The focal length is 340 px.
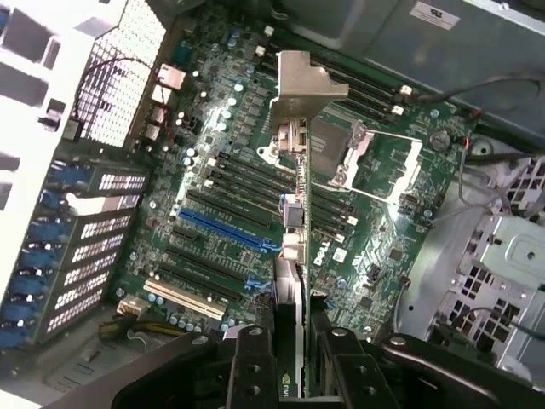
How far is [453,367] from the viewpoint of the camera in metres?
0.087

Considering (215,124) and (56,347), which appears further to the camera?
(215,124)

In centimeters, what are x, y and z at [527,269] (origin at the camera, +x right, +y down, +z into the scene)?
(20.6, 4.9, 26.6)

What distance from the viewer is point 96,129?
253 millimetres

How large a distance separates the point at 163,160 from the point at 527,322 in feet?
1.172

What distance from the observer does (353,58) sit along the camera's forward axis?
32.9cm

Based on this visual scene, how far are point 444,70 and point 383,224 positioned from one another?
151 millimetres

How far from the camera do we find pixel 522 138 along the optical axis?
1.135 ft

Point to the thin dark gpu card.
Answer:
(298, 213)

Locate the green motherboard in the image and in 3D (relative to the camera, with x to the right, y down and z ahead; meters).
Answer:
[375, 247], at (0.106, 0.040, 0.345)

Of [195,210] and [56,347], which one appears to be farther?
[195,210]

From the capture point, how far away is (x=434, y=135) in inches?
13.04

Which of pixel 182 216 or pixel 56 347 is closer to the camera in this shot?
pixel 56 347

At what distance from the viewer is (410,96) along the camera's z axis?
319 mm

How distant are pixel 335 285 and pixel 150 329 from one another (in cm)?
19.2

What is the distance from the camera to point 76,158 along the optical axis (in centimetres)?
23.1

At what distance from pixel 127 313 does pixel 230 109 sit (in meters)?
0.220

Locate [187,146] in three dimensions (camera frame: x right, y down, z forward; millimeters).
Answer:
(-85, -63, 340)

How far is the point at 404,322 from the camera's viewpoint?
365 millimetres
